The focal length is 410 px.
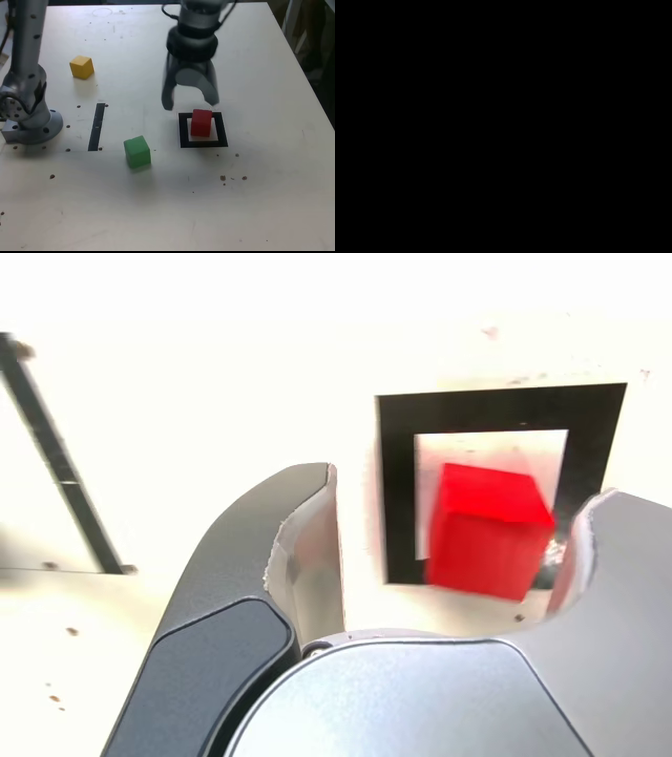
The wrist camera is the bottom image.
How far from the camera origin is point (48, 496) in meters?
0.246

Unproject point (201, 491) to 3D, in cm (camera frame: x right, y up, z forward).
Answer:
(-7.1, 0.8, 22.2)

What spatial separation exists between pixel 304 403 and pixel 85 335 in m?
0.107

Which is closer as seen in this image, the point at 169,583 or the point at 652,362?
the point at 652,362

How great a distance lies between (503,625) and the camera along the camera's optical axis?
0.231m

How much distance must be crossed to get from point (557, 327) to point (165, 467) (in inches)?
7.54

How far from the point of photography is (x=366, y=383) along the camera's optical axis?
0.176 meters

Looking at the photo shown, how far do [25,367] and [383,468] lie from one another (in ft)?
0.607

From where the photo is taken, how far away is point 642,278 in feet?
0.459

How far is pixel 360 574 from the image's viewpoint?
0.231 meters

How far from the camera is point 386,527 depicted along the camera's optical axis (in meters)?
0.212

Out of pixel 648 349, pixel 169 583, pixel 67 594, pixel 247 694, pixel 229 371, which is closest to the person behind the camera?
pixel 247 694

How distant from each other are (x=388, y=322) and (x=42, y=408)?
0.603ft

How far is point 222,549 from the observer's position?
0.280 ft

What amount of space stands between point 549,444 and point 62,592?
32.3 cm

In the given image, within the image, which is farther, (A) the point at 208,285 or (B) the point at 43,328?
(B) the point at 43,328

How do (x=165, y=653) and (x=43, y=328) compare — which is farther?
(x=43, y=328)

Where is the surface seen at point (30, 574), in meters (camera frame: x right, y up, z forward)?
(-0.215, -0.049, 0.289)

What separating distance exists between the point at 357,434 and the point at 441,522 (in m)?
0.056

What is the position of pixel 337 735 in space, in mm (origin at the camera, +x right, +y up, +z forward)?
(1, -28, 50)

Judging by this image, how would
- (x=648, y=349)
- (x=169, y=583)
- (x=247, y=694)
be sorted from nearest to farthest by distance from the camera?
(x=247, y=694) < (x=648, y=349) < (x=169, y=583)

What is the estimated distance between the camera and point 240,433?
0.199 metres

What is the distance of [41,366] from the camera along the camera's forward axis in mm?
201
